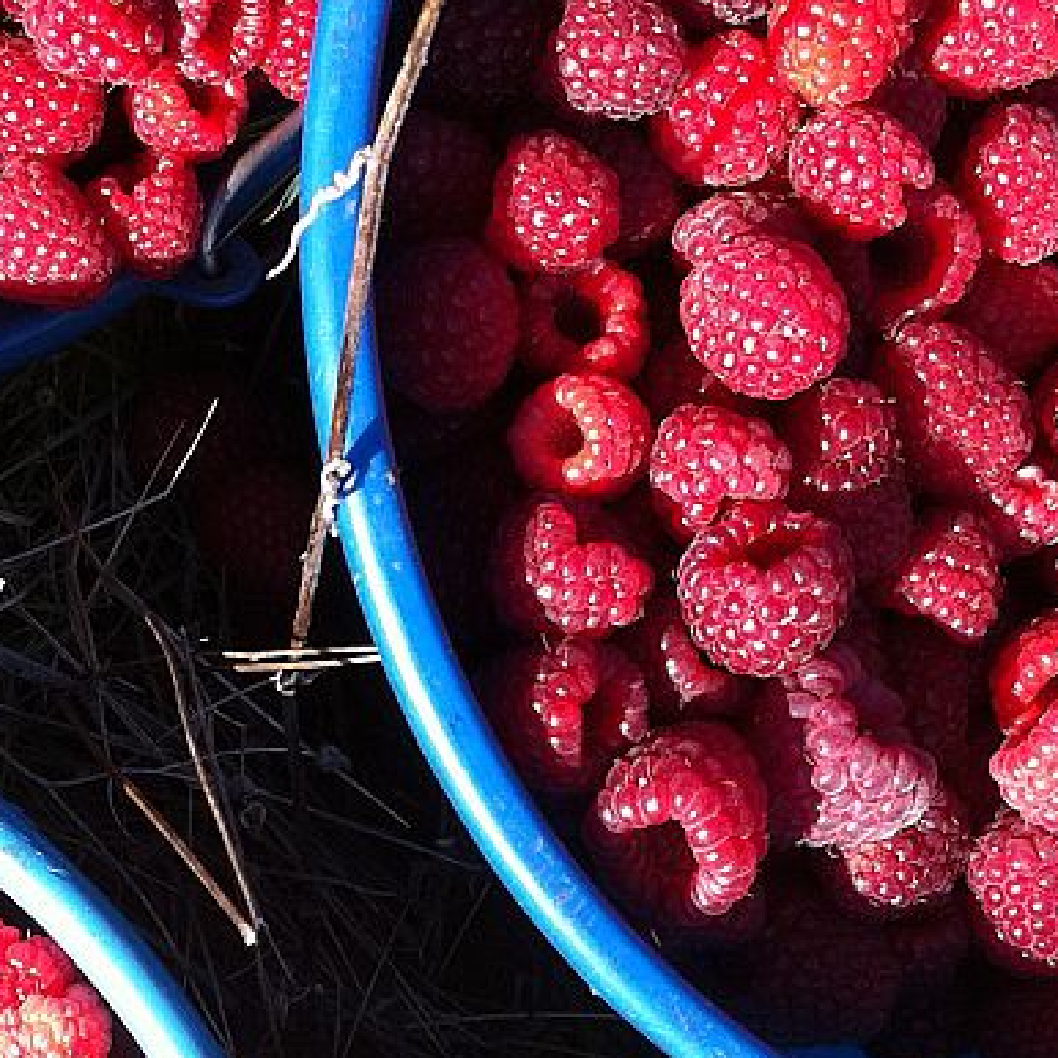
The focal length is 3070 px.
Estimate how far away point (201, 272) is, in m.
0.375
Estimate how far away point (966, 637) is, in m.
0.352
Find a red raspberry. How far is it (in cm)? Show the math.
Location: (683, 823)
Edges: (672, 922), (692, 722)
Apparent size = √((692 - 672)² + (922 - 722)²) = 201 px
Physical size ≈ 2.2 cm
Distance = focal length · physical size / apparent size = 3070 · 2.2 / 201 = 33.6 cm
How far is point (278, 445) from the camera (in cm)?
41.0
